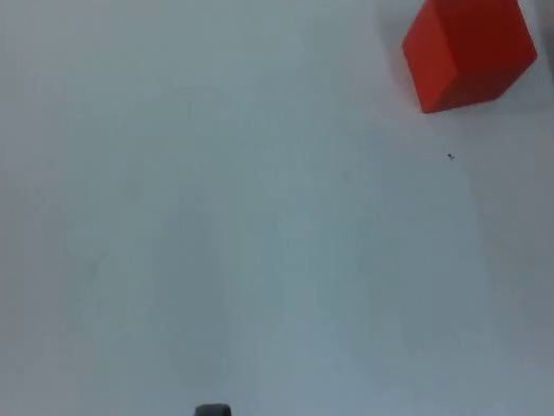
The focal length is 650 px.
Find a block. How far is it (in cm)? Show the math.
Location: (469, 48)
Edges: (407, 61), (530, 35)
Size in the image = √((530 − 407)² + (61 − 35)²) = 126 px
True size ≈ 6.6 cm
Depth = focal length × true size ÷ size in the image = 650 × 6.6 ÷ 126 = 34.0 cm
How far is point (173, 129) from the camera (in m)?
0.370
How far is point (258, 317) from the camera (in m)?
0.349
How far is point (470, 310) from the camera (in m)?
0.360
